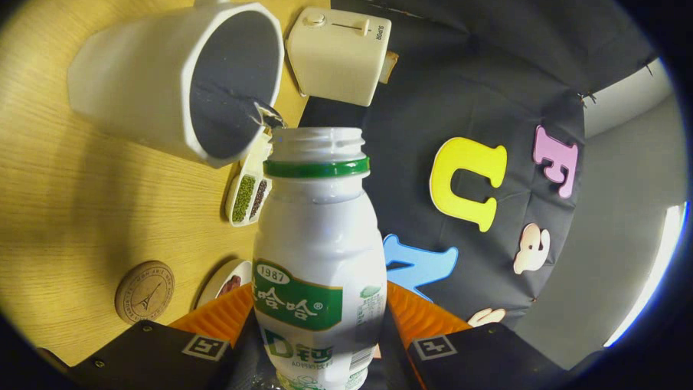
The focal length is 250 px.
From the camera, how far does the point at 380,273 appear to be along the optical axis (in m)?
0.100

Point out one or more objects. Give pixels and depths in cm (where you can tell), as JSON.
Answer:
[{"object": "cream toaster", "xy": [338, 54], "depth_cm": 39.7}, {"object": "cup", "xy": [173, 80], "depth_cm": 5.7}, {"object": "table", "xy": [59, 203]}, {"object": "pale grey room wall", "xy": [625, 219]}, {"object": "thin clear stream", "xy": [269, 113]}, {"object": "round coaster", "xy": [145, 291], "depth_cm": 18.9}]

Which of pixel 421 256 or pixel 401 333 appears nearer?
pixel 401 333

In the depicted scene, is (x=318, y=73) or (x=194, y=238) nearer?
(x=194, y=238)

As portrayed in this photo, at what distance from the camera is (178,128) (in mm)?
69

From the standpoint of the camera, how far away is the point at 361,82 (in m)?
0.492

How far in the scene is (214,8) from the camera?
0.059 m

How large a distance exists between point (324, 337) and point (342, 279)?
0.112 feet

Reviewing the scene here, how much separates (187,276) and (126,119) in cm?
32.7

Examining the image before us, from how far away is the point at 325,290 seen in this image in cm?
8.4

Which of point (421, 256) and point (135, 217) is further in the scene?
point (421, 256)

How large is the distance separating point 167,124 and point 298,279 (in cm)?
7.9

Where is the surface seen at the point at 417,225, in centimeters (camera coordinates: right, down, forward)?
(24.4, 12.1, 82.9)

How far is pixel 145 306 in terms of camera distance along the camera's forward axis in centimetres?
18.4

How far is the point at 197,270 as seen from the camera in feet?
1.099

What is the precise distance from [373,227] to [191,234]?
0.302 meters

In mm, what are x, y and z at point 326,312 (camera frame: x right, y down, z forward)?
(-7, 52, 86)

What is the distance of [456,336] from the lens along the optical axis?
76 millimetres
